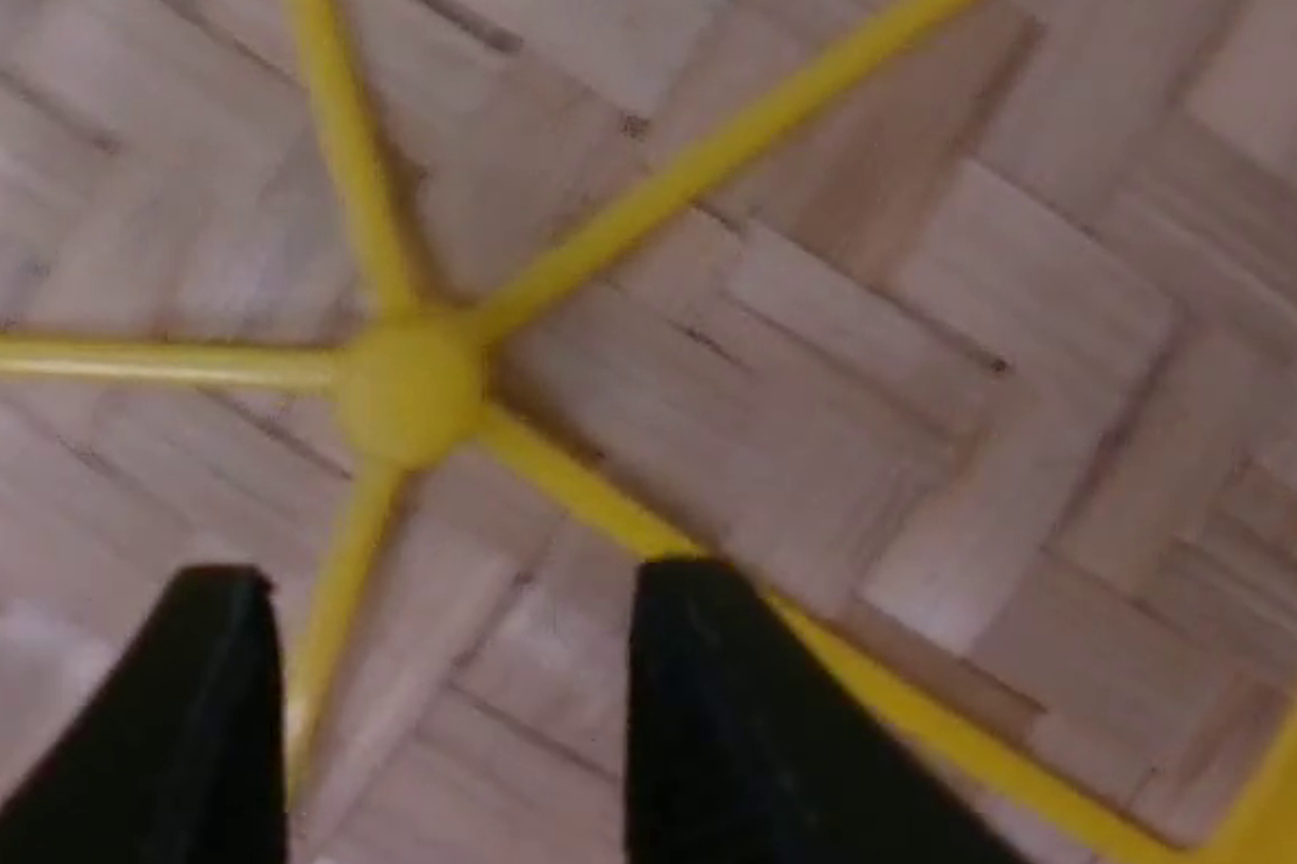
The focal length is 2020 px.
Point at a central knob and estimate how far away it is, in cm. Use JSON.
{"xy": [416, 371], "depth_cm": 19.7}
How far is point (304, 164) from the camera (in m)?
0.20
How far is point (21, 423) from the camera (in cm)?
21.2
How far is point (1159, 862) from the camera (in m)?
0.21
